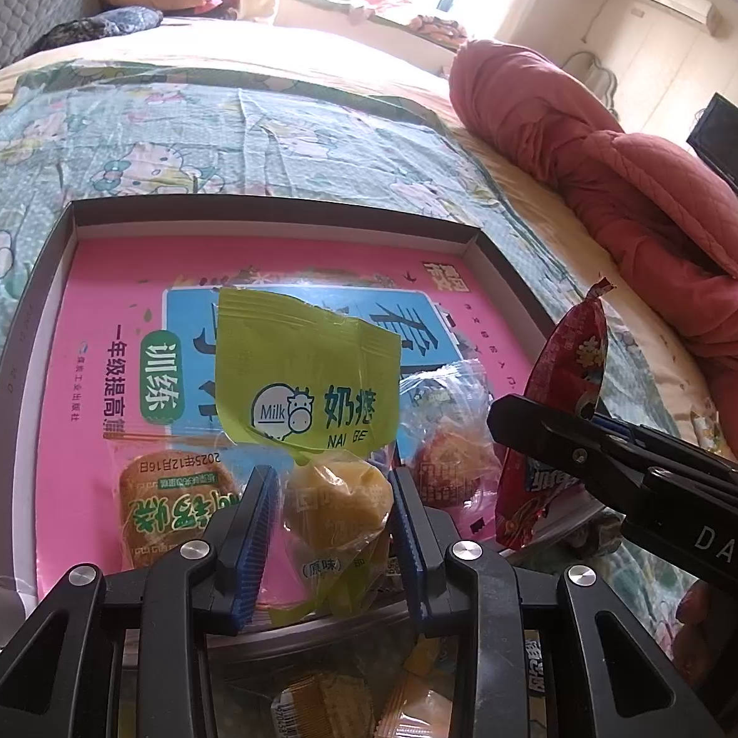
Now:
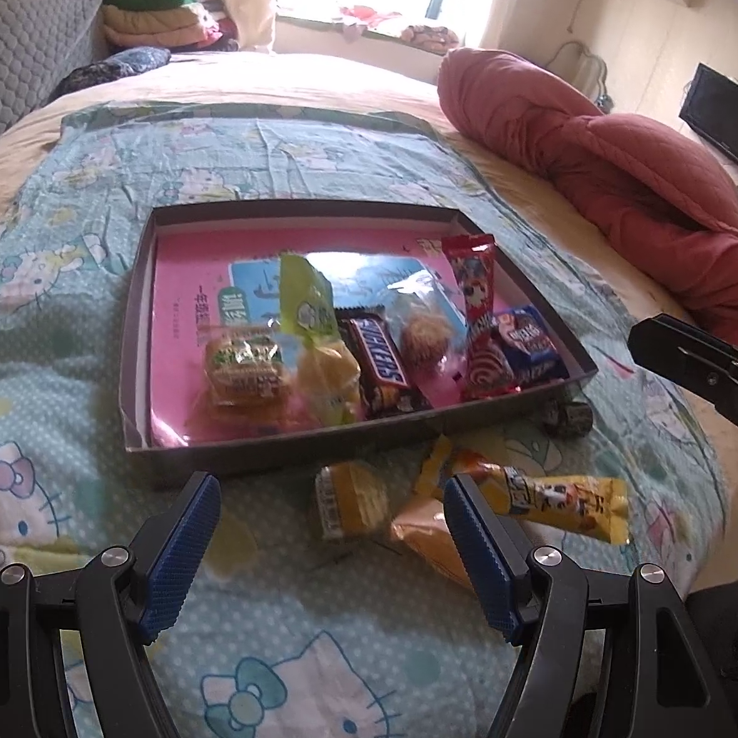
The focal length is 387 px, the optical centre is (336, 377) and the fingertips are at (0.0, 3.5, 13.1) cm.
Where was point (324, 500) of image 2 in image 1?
[284, 730]
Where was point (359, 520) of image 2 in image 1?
out of view
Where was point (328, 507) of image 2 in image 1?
out of view
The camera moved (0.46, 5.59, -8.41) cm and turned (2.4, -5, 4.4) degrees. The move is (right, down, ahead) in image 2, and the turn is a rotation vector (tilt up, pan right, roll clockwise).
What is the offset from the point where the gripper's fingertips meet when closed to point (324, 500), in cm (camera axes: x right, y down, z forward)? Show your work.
Match in image 1: (284, 730)
Lens distortion: too large to triangulate
Estimated depth ~ 15.9 cm
Right of the camera = (x - centre x) * depth / focal length = (324 - 336) * 15.9 / 387 = -0.5 cm
Down from the camera = (y - centre y) * depth / focal length = (500 - 377) * 15.9 / 387 = 5.1 cm
From the fingertips = (right, down, depth) - fingertips = (-0.5, 5.1, 15.9) - (0.0, 3.5, 13.1) = (-0.5, 1.6, 2.8) cm
Would closing now pinch that exact spot? no
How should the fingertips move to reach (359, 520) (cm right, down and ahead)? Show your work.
Match in image 1: out of view, so can't triangulate
Estimated depth ~ 15.7 cm
Right of the camera ~ 1.0 cm
Down from the camera ~ 6.1 cm
From the fingertips = (right, down, depth) - fingertips = (1.0, 6.1, 15.7) - (0.0, 3.5, 13.1) = (1.0, 2.6, 2.6) cm
Would closing now pinch that exact spot? no
